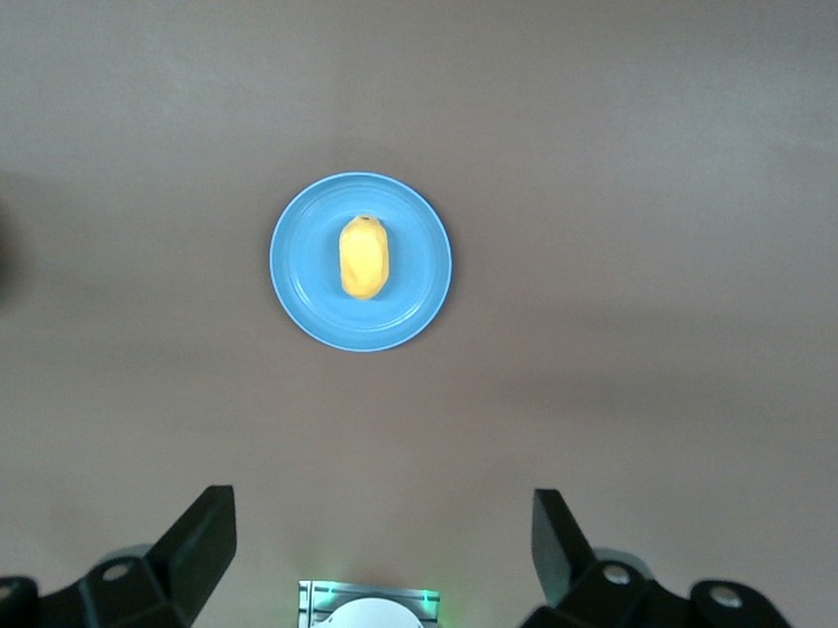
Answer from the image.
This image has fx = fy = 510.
### Is the potato positioned less than 180 mm from the arm's fingertips? Yes or no?
No

### Is the plate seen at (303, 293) positioned less than 300 mm from the arm's fingertips? Yes or no?
No

